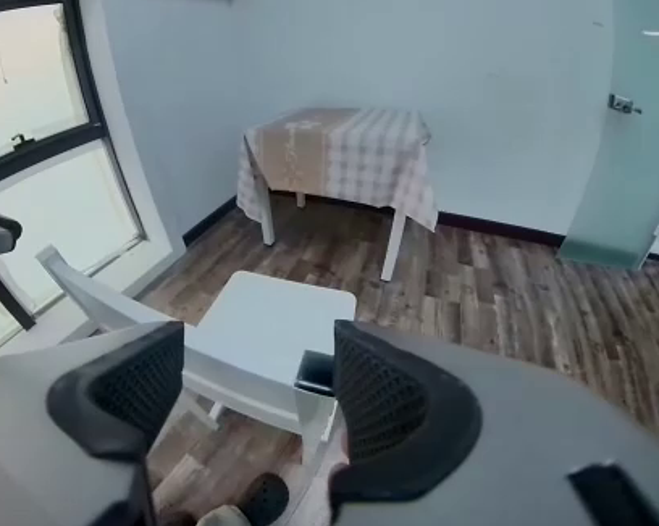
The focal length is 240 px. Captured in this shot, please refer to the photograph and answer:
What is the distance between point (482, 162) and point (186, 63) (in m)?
1.863

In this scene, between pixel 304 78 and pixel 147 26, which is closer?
pixel 147 26

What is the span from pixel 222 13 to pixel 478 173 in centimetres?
199.1

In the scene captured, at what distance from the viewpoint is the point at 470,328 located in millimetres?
1152

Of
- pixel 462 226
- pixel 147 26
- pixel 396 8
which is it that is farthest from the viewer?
pixel 462 226

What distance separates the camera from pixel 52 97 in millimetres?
507

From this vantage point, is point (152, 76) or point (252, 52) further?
point (252, 52)

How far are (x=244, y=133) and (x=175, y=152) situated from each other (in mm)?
481

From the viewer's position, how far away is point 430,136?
1.316 m

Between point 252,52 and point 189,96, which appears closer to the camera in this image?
point 189,96

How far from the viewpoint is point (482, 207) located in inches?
60.72

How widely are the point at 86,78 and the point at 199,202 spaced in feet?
3.362

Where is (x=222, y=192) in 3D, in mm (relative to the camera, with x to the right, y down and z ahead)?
(-780, -503, 1625)

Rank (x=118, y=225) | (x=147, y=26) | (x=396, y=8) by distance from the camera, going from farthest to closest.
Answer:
(x=118, y=225), (x=396, y=8), (x=147, y=26)

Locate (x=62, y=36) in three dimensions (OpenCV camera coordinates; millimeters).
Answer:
(-1227, -1043, 378)

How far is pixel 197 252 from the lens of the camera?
1.428 meters

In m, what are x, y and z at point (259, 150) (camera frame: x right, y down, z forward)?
(-0.317, -0.525, 1.035)

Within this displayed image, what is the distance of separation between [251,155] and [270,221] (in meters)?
0.441

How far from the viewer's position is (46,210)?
703 millimetres

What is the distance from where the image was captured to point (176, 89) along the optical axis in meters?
0.940

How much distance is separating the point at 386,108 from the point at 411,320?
1157 millimetres

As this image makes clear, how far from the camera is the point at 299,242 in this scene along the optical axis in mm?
1553

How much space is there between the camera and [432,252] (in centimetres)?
152.5
